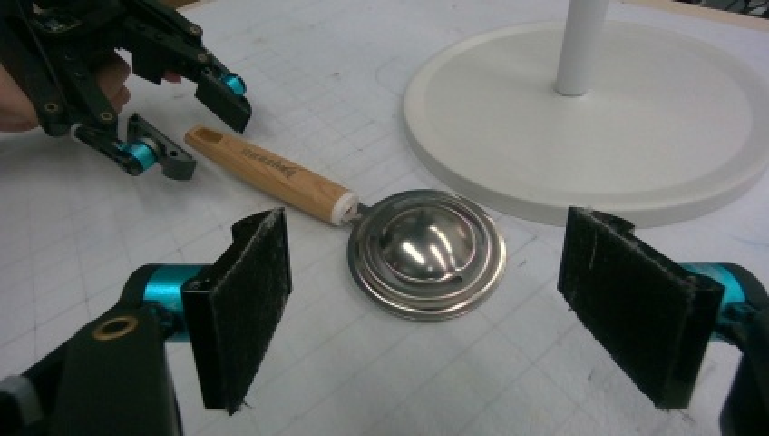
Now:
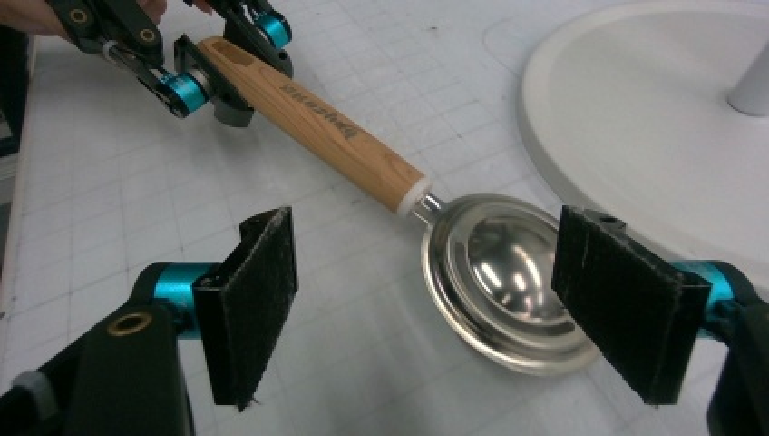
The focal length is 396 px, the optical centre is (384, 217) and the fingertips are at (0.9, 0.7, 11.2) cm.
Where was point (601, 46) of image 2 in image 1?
[463, 65]
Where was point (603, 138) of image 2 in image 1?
[468, 132]
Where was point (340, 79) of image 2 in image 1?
[260, 124]
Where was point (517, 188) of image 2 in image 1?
[407, 178]
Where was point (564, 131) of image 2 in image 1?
[438, 131]
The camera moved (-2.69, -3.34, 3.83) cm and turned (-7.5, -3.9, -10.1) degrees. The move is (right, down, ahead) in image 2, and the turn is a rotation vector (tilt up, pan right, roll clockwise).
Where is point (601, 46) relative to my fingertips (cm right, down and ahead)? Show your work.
Match in image 1: (463, 65)
Lens distortion: small
Without the rotation = (463, 65) rotated by (7.5, 3.9, 10.1) degrees = (530, 19)
Parallax in x = 530 - 601 = -71 px
Pixels from centre = 530 - 384 = 146 px
Depth = (focal length * move right - pixels from centre * move ahead) / parallax = (396 * (-2.69) - 146 * 3.83) / (-71) = (-1065.24 - 559.18) / (-71) = -1624.42 / (-71) = 22.9 cm
Right of the camera = (x - centre x) * depth / focal length = (601 - 384) * 22.9 / 396 = 12.5 cm
Down from the camera = (y - centre y) * depth / focal length = (46 - 217) * 22.9 / 396 = -9.9 cm
Offset = (right, down, depth) - fingertips = (12.5, -9.9, 22.9) - (0.9, 0.7, 11.2) = (11.6, -10.6, 11.7) cm
If I closed now, would that point be between the fingertips? no
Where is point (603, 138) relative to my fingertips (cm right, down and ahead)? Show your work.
Match in image 1: (468, 132)
Lens distortion: small
Without the rotation = (468, 132) rotated by (7.5, 3.9, 10.1) degrees = (519, 94)
Parallax in x = 519 - 603 = -84 px
Pixels from centre = 519 - 384 = 135 px
Depth = (focal length * move right - pixels from centre * move ahead) / parallax = (396 * (-2.69) - 135 * 3.83) / (-84) = (-1065.24 - 517.05) / (-84) = -1582.29 / (-84) = 18.8 cm
Right of the camera = (x - centre x) * depth / focal length = (603 - 384) * 18.8 / 396 = 10.4 cm
Down from the camera = (y - centre y) * depth / focal length = (138 - 217) * 18.8 / 396 = -3.8 cm
Offset = (right, down, depth) - fingertips = (10.4, -3.8, 18.8) - (0.9, 0.7, 11.2) = (9.5, -4.5, 7.6) cm
If I closed now, would that point be between the fingertips? no
